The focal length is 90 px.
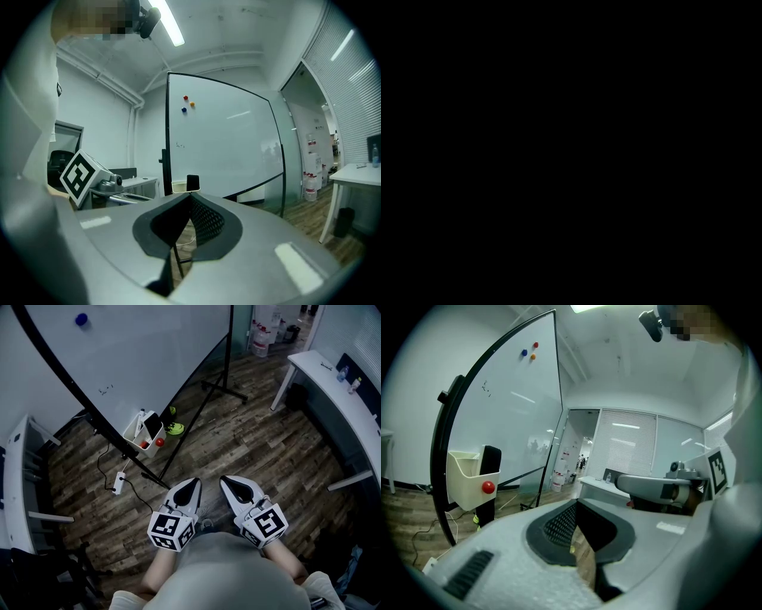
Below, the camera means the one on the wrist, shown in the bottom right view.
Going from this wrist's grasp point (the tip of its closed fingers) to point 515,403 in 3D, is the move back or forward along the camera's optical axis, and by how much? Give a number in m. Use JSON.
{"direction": "forward", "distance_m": 0.197}

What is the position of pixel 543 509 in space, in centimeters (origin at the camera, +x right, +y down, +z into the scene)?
(-2.9, 5.3, 7.7)

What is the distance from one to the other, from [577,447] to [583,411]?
1.359 metres

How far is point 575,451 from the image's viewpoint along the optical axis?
3.448m

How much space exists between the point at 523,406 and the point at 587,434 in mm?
2833

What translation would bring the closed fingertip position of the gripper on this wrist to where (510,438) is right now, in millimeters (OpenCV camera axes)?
(-294, -135, 247)

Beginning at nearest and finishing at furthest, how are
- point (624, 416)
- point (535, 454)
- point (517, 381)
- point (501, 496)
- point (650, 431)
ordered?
1. point (517, 381)
2. point (535, 454)
3. point (501, 496)
4. point (650, 431)
5. point (624, 416)

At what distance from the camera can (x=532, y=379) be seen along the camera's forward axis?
1.122ft

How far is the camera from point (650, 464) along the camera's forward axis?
143.9cm

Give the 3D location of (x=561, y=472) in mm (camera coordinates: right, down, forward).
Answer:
(-347, 497, 2632)

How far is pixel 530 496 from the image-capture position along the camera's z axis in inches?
68.59

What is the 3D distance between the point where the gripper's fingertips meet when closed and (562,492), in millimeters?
2642

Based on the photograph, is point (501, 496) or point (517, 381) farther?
point (501, 496)

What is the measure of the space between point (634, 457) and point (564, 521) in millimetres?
1976

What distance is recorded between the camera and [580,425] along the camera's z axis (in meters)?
3.188

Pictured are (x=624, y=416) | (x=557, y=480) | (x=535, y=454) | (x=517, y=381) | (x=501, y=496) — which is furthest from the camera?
(x=557, y=480)

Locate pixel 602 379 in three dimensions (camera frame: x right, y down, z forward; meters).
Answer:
(0.879, -2.354, 2.186)

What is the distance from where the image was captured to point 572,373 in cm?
222.7

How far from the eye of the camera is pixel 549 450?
4.131 ft

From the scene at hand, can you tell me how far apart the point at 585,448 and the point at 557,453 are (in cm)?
143.3

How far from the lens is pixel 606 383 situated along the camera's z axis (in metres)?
2.105

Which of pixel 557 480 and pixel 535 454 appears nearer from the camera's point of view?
pixel 535 454

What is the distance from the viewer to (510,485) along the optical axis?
5.425ft

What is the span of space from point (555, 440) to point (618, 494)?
1.932 meters

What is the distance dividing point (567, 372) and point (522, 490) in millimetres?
3507

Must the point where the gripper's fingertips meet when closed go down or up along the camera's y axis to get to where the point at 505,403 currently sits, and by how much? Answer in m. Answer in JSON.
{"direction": "up", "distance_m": 0.247}
